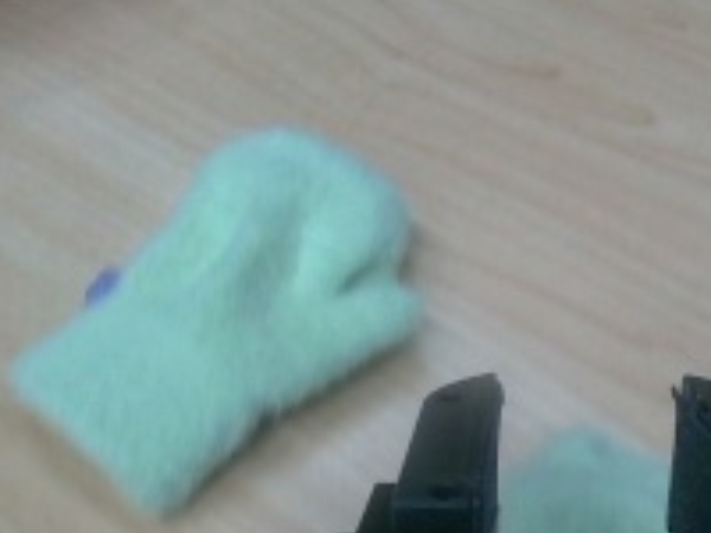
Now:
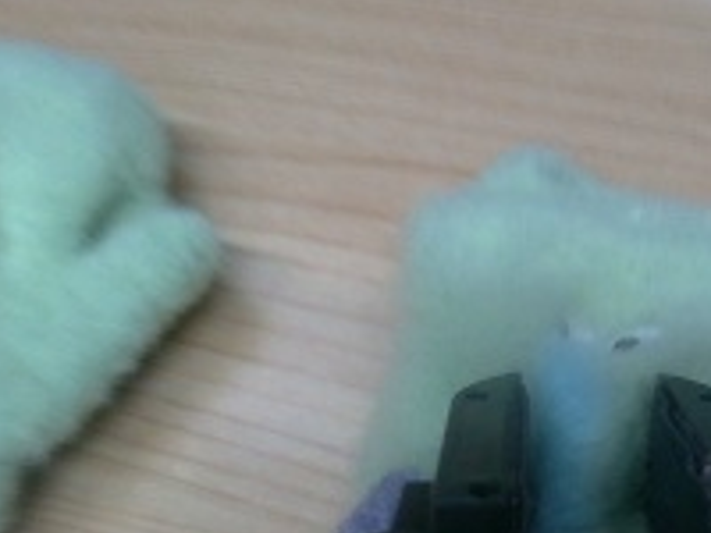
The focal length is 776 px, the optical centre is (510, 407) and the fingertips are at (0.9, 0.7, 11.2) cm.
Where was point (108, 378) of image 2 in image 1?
[329, 377]
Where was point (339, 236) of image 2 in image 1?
[494, 331]
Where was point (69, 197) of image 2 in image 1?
[343, 257]
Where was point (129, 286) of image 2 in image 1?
[361, 324]
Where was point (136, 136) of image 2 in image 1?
[394, 232]
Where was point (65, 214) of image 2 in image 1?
[337, 268]
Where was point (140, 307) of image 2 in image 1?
[362, 339]
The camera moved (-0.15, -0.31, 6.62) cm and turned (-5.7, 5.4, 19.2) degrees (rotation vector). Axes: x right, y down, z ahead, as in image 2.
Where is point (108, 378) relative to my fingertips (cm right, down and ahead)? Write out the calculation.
In image 1: (329, 377)
Lens distortion: small
Corrected for the turn = (329, 377) rotated by (5.7, -5.4, -19.2) degrees = (237, 375)
Disparity in x = 237 - 108 = 129 px
Pixels from centre = 237 - 510 = -273 px
Depth = (focal length · move right - pixels from centre · move ahead) / disparity = (776 · (-0.15) - (-273) · 6.62) / 129 = (-116.4 - (-1807.26)) / 129 = 1690.86 / 129 = 13.1 cm
Right of the camera = (x - centre x) · depth / focal length = (108 - 510) · 13.1 / 776 = -6.8 cm
Down from the camera = (y - centre y) · depth / focal length = (378 - 407) · 13.1 / 776 = -0.5 cm
Offset = (right, down, depth) - fingertips = (-6.8, -0.5, 13.1) - (0.9, 0.7, 11.2) = (-7.7, -1.2, 1.9) cm
Would the fingertips close on that exact spot? no
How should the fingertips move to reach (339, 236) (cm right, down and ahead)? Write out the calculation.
In image 1: (494, 331)
Lens distortion: small
Corrected for the turn = (494, 331) rotated by (5.7, -5.4, -19.2) degrees = (383, 275)
Disparity in x = 383 - 339 = 44 px
Pixels from centre = 383 - 510 = -127 px
Depth = (focal length · move right - pixels from centre · move ahead) / disparity = (776 · (-0.15) - (-127) · 6.62) / 44 = (-116.4 - (-840.74)) / 44 = 724.34 / 44 = 16.5 cm
Right of the camera = (x - centre x) · depth / focal length = (339 - 510) · 16.5 / 776 = -3.6 cm
Down from the camera = (y - centre y) · depth / focal length = (236 - 407) · 16.5 / 776 = -3.6 cm
Offset = (right, down, depth) - fingertips = (-3.6, -3.6, 16.5) - (0.9, 0.7, 11.2) = (-4.5, -4.3, 5.3) cm
Would the fingertips close on that exact spot? no
